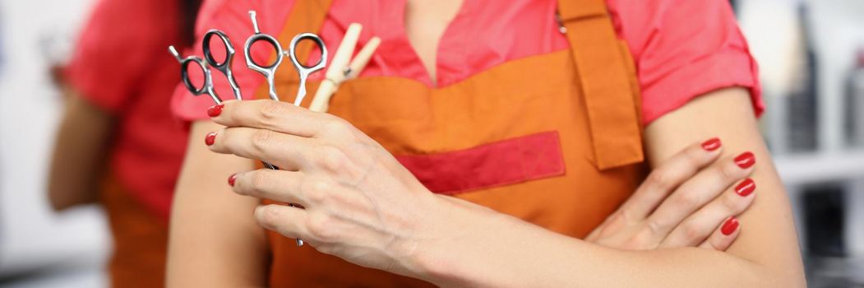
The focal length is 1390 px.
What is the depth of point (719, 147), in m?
1.105
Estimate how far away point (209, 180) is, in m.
1.149
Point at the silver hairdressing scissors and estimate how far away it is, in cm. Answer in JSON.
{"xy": [275, 64], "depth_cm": 99.1}
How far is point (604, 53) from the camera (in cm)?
112.9
